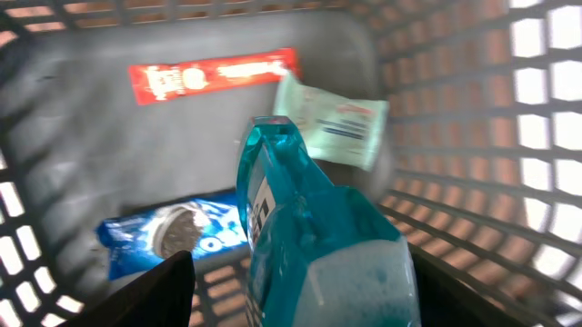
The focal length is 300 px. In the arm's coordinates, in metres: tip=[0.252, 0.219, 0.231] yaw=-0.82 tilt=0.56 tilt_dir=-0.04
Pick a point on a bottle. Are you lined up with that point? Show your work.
Bottle: at (332, 272)
Where the gripper would land: (290, 268)
Gap right in the picture ~ -0.005 m, ignoring height (the point only appears right of the landing spot because of the viewpoint)
Gap up in the picture ~ 0.013 m
Picture right, in the arm's axes = (cos(yaw), sin(yaw)) = (cos(-0.82), sin(-0.82)) = (0.682, -0.731)
Picture up, in the arm's axes = (-sin(yaw), cos(yaw)) = (0.731, 0.682)
Move = gap right * picture right + gap up * picture up = -0.005 * (0.682, -0.731) + 0.013 * (0.731, 0.682) = (0.006, 0.013) m
New position = tip + move = (0.252, 0.219) + (0.006, 0.013) = (0.258, 0.232) m
Distance to move = sqrt(0.006**2 + 0.013**2) = 0.014 m
Lined up (within 0.02 m)? 0.014 < 0.02, so yes
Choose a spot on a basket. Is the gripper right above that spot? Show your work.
Basket: at (469, 62)
Where the gripper would land: (290, 268)
Gap right in the picture ~ 0.210 m
Gap up in the picture ~ 0.112 m
Picture right, in the arm's axes = (cos(yaw), sin(yaw)) = (cos(-0.82), sin(-0.82)) = (0.682, -0.731)
Picture up, in the arm's axes = (-sin(yaw), cos(yaw)) = (0.731, 0.682)
Move = gap right * picture right + gap up * picture up = 0.210 * (0.682, -0.731) + 0.112 * (0.731, 0.682) = (0.225, -0.077) m
New position = tip + move = (0.252, 0.219) + (0.225, -0.077) = (0.477, 0.142) m
Distance to move = sqrt(0.225**2 + (-0.077)**2) = 0.238 m
Lined up (within 0.02 m)? 0.238 >= 0.02, so no
